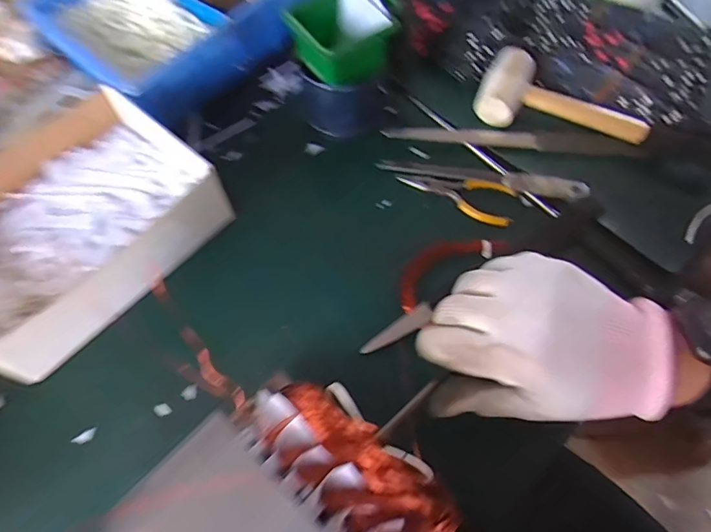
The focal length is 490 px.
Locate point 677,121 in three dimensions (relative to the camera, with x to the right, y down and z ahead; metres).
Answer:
(0.354, -0.160, 0.535)

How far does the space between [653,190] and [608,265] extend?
148mm

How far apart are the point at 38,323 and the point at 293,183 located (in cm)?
28.1

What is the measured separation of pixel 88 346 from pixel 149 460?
0.400ft

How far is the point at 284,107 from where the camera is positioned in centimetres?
57.2

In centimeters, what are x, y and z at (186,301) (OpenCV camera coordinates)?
(-16.6, 3.5, 47.7)

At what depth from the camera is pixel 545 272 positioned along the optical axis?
286 mm

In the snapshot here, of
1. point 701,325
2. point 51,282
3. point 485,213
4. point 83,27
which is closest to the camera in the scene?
point 701,325

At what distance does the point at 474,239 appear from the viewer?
49.0 centimetres

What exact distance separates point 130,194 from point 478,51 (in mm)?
419

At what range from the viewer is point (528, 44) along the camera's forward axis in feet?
1.893

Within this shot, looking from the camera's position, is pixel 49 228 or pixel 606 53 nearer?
pixel 49 228

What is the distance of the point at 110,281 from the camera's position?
0.446m

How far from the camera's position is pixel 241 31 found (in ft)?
1.850

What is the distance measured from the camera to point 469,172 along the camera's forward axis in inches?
20.47

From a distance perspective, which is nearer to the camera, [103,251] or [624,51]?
[103,251]

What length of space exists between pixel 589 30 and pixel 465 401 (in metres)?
0.536

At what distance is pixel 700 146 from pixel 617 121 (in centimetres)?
8.7

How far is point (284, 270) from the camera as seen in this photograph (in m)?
0.515

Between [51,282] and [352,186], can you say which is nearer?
[51,282]

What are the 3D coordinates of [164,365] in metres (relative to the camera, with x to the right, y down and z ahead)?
(-0.184, 0.096, 0.469)

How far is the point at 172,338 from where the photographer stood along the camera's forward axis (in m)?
0.468

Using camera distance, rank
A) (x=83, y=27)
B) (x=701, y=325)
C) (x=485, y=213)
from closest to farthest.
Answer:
1. (x=701, y=325)
2. (x=485, y=213)
3. (x=83, y=27)
